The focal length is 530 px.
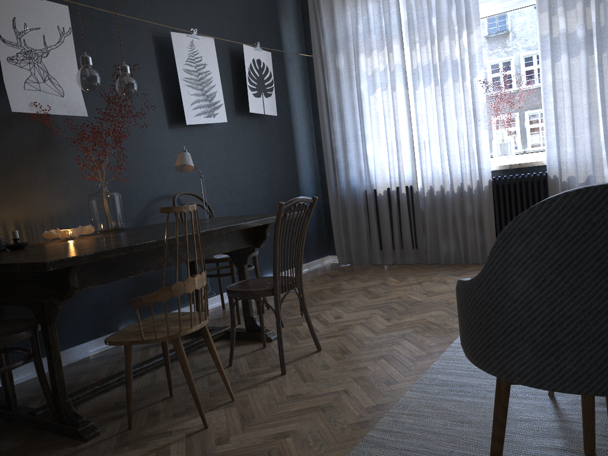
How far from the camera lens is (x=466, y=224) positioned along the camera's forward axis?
4603mm

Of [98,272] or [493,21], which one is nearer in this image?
[98,272]

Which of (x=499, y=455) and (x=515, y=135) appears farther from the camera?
(x=515, y=135)

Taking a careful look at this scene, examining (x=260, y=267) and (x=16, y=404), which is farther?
(x=260, y=267)

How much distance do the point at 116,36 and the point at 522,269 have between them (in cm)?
320

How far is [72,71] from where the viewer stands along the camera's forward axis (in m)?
3.09

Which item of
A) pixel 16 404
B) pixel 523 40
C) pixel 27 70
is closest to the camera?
pixel 16 404

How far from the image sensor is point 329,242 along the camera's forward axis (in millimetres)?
5630

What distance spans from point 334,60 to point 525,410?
401 centimetres

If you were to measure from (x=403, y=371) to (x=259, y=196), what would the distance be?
2677mm

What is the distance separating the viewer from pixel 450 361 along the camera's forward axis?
7.84ft

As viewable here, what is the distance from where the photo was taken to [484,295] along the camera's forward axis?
1273 millimetres

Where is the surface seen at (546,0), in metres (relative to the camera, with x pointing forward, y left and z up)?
(4.07, -1.88, 1.82)

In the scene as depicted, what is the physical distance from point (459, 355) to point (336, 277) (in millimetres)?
2368

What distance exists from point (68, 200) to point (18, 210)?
0.31m

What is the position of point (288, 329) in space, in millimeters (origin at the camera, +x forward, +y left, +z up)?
(3244, 93, -572)

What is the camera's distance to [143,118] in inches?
143

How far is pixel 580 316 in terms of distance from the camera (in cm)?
111

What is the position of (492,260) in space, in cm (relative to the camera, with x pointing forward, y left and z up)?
(122, -44, -6)

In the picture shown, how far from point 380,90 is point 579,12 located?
170cm

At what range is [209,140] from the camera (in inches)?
165

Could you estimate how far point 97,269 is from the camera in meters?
2.13

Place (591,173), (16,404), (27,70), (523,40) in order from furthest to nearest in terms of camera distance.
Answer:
1. (523,40)
2. (591,173)
3. (27,70)
4. (16,404)
